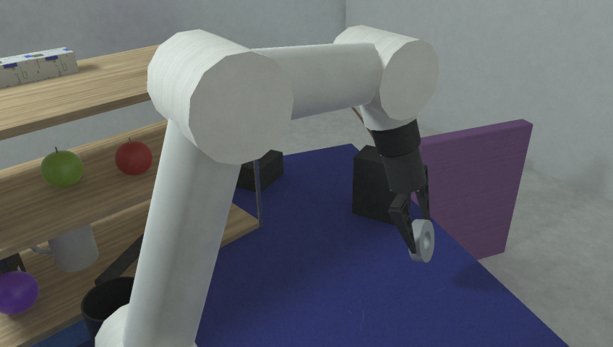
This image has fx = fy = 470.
Tell me the distance between the surface at column 79, row 258 and the ball @ column 17, row 292. No need to be exact.
=> about 12 centimeters
Need depth of the ball @ column 17, row 292 from the camera. No need to be exact.
=> about 71 centimeters
how much farther is the surface at column 79, row 258 compared to the surface at column 267, row 136
No need to be exact.
=> about 38 centimeters
What is the depth value of the surface at column 58, row 58? No need to be exact.
=> about 76 centimeters
Need depth of the surface at column 379, row 160 from the camera. No need to be exact.
=> about 91 centimeters
